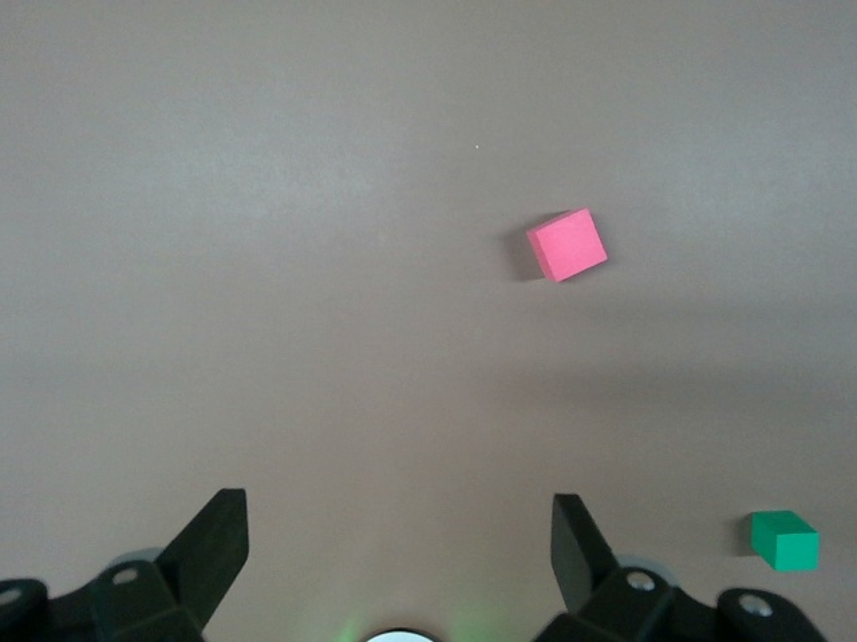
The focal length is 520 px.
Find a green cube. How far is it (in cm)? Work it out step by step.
Location: (784, 538)
Opposite edges: (785, 511), (785, 570)
Size in the image = 570 - 511 = 59 px
True size ~ 6.9 cm
Depth = focal length * true size / size in the image = 520 * 6.9 / 59 = 60.8 cm
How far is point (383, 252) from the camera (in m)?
0.606
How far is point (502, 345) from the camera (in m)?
0.624
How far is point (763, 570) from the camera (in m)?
0.672
